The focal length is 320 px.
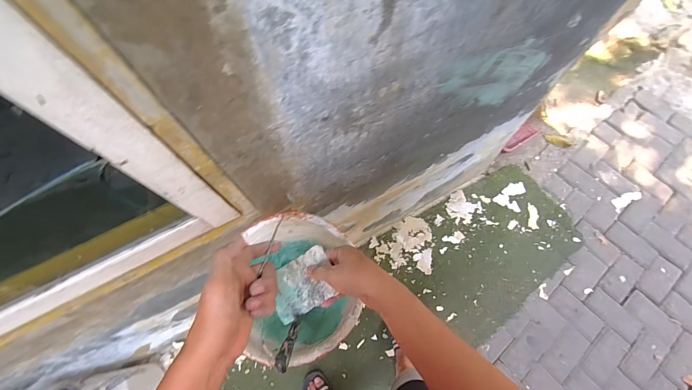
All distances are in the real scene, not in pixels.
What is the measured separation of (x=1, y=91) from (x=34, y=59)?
0.05m

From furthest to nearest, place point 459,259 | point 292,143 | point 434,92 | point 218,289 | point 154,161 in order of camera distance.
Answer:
point 459,259, point 434,92, point 292,143, point 154,161, point 218,289

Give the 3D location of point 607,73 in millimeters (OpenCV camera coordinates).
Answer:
(1559, -726, 1916)

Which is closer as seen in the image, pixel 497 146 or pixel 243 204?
pixel 243 204

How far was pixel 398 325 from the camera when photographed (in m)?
0.39

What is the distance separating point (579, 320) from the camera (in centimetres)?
132.2

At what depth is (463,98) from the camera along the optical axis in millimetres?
725

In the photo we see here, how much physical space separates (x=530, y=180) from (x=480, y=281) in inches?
22.23

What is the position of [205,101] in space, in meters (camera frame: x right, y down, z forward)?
(-0.163, -0.109, 0.374)

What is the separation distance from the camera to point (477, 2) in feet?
1.54

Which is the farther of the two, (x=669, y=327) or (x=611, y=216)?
(x=611, y=216)

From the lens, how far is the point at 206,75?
13.56 inches

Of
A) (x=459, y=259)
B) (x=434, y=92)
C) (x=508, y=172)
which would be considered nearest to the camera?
(x=434, y=92)

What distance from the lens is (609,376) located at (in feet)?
4.06

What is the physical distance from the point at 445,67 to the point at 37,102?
553mm

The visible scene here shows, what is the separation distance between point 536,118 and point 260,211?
1632 mm

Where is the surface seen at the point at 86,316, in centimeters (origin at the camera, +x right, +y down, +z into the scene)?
(-58.5, 27.5, 72.5)

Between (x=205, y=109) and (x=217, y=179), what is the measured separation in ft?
0.51

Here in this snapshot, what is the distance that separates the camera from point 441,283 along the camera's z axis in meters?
1.35

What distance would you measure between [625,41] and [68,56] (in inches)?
107.72

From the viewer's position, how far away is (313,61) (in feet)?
1.33

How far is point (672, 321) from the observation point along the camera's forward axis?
1.32 meters

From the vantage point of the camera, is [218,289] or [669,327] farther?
[669,327]
